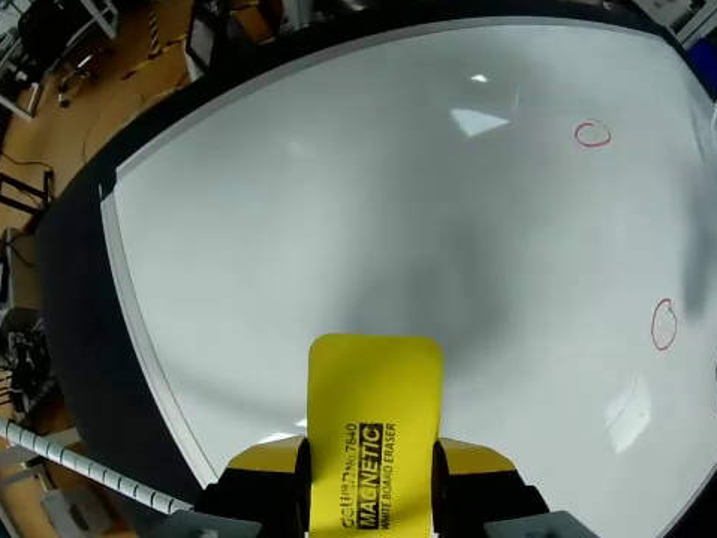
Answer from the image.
Is it more than 7 inches from the camera to the eraser at <374, 405>? Return JSON. -> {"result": false}
Is it more than 20 inches from the camera to the spot at <129, 318>? Return JSON. -> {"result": false}
Is it more than 9.7 inches from the camera to the spot at <479, 432>? Return JSON. -> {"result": false}
Is it more than 5.2 inches from the camera to the spot at <229, 161>? Return JSON. -> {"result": true}
Is it more than 2 inches from the camera to the spot at <339, 442>? Return JSON. -> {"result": true}
Is it more than 10 inches from the camera to the spot at <499, 227>? Return JSON. -> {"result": false}
